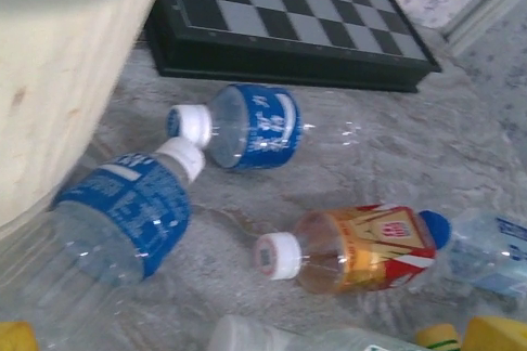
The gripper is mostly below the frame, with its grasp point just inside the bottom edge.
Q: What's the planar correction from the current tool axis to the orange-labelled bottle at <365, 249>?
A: 3.1 inches to the right; 3.5 inches down
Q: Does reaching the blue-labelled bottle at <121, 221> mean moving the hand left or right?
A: left
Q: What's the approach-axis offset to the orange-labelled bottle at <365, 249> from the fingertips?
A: 6.5 inches
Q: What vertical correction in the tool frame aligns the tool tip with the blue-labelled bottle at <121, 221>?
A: 1.3 inches down
